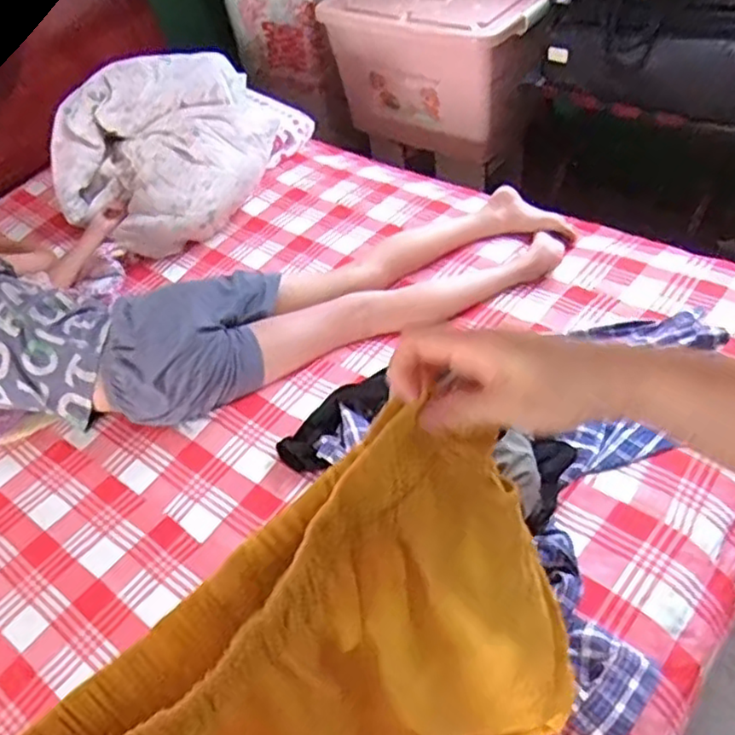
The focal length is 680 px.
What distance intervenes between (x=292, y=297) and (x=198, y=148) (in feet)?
1.55

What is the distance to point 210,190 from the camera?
5.164 ft

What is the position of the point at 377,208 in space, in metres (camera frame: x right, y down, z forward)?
(0.024, -0.384, 1.643)

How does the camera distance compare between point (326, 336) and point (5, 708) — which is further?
point (326, 336)

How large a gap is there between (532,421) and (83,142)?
168.1 centimetres

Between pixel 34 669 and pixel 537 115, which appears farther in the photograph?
pixel 537 115

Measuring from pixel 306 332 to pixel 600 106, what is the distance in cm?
99.1

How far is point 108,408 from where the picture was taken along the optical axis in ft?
4.30

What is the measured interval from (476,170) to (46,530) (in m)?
1.56

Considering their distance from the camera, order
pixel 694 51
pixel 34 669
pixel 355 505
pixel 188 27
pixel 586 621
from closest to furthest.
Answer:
pixel 355 505, pixel 586 621, pixel 34 669, pixel 694 51, pixel 188 27

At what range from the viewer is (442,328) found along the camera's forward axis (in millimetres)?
383

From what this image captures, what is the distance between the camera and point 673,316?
1270mm

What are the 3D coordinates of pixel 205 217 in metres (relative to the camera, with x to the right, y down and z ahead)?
(-0.378, -0.350, 1.583)

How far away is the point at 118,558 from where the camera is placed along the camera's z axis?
3.674 ft

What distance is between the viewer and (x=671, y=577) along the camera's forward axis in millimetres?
988

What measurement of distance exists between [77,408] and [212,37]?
1529 mm

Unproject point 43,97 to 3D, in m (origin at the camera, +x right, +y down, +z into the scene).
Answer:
(-0.947, -0.790, 1.991)

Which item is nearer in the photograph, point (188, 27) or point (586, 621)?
point (586, 621)

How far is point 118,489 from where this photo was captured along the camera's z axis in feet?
3.97

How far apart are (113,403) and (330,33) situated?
4.436 ft

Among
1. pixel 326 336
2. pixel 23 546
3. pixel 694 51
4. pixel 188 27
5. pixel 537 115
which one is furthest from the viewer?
pixel 188 27

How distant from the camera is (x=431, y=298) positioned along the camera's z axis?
4.518 ft

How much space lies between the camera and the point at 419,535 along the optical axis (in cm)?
40.0
